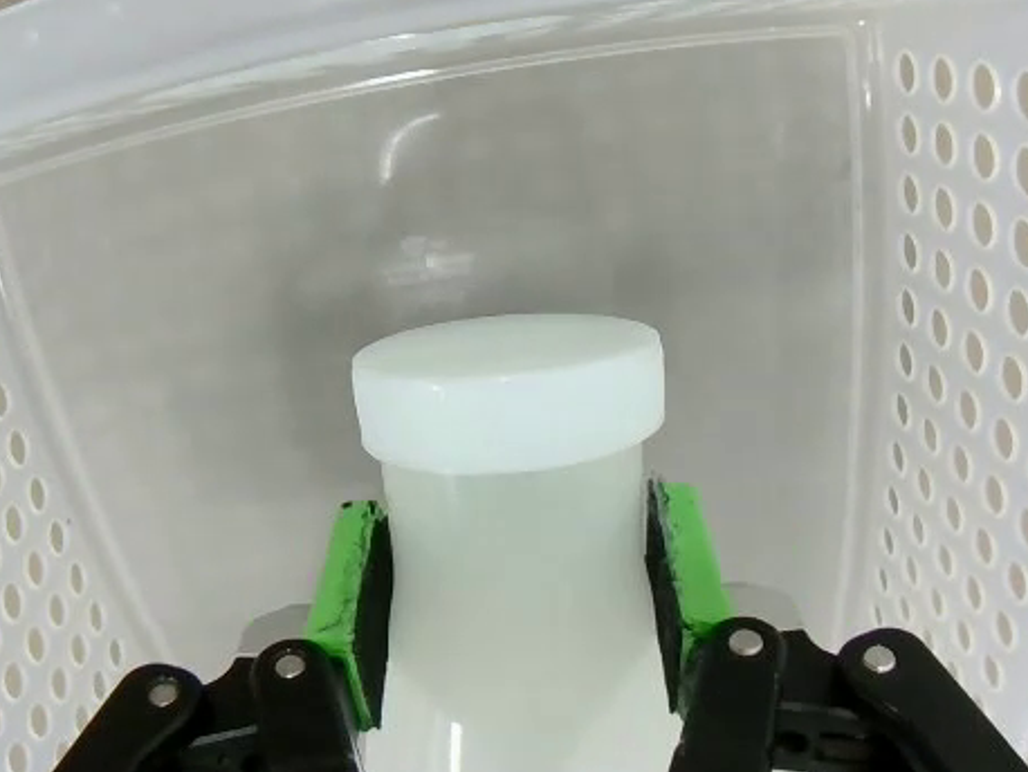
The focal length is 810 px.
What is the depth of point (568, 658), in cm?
13.0
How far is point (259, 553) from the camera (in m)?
0.184
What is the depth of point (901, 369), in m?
0.162
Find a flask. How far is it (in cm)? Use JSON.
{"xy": [506, 389], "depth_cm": 11.9}
